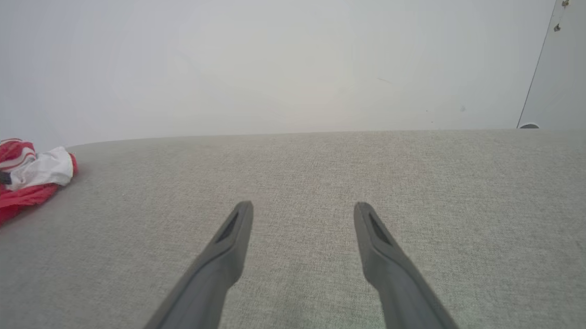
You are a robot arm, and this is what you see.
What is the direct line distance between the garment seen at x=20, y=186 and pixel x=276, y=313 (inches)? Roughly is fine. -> 13 inches.
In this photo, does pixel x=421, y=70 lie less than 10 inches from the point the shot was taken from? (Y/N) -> N.
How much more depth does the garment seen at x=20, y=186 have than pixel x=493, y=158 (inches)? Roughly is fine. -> 2 inches.
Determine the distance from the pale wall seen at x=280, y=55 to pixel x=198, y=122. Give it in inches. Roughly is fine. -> 10 inches.
